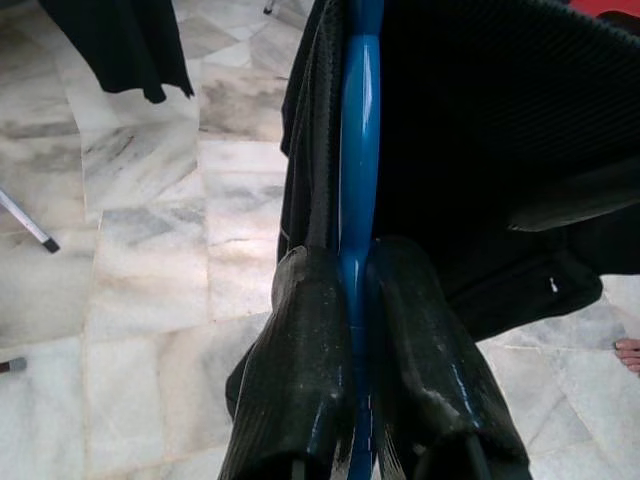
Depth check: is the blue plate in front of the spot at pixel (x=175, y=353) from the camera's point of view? I can't answer that: there isn't a blue plate in the photo.
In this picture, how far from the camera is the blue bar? approx. 8.5 cm
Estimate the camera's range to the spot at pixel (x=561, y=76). approx. 8.2 cm
